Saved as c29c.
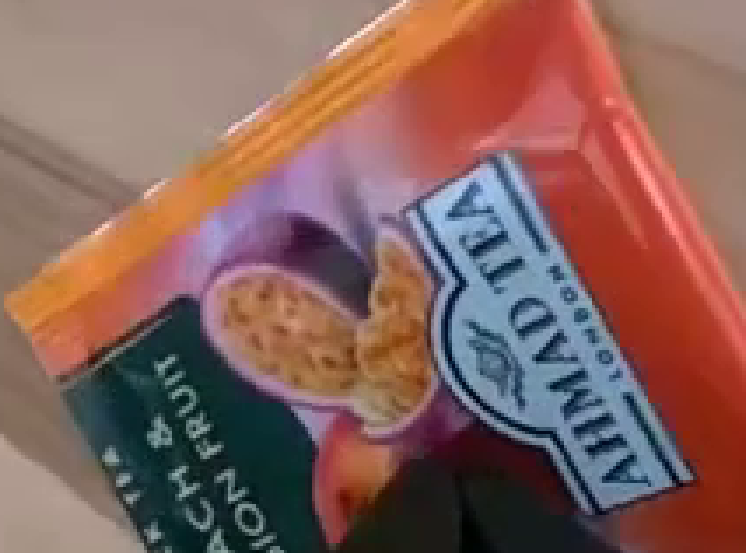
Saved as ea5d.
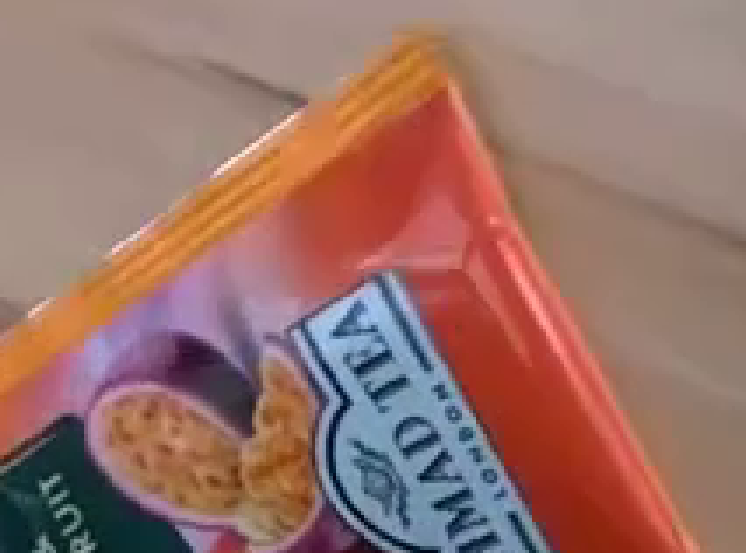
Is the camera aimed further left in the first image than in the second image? yes
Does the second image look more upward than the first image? yes
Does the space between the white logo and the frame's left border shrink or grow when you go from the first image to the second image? shrink
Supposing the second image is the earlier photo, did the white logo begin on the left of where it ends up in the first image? yes
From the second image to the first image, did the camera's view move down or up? down
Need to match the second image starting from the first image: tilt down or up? up
